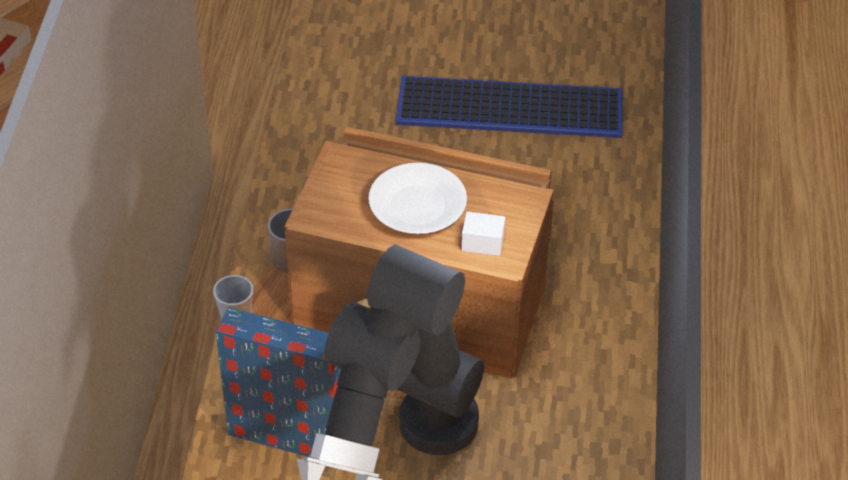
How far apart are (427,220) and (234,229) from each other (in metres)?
1.366

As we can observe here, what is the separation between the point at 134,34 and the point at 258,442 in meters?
0.920

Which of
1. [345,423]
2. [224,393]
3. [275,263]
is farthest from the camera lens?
[275,263]

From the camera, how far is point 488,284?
2.879m

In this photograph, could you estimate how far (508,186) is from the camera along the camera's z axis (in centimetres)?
299.5

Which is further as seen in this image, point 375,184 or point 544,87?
point 544,87

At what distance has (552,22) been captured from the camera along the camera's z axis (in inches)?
144.16

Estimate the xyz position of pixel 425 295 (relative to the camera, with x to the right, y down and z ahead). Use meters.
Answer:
(0.002, 0.079, 2.557)

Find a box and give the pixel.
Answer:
(274, 381)

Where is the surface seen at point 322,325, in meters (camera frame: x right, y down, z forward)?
(-0.174, 0.147, 3.083)

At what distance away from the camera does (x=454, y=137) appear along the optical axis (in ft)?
11.259

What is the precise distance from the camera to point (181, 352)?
13.030 ft

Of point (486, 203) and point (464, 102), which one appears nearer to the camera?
point (486, 203)

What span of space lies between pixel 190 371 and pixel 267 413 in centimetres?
109.8

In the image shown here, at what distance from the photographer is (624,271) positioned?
3.203 metres

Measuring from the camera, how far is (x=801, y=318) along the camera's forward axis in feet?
13.293

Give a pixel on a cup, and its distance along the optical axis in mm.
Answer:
(233, 294), 3101 mm

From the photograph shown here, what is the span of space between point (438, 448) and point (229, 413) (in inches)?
13.52

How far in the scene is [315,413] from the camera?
2827 millimetres
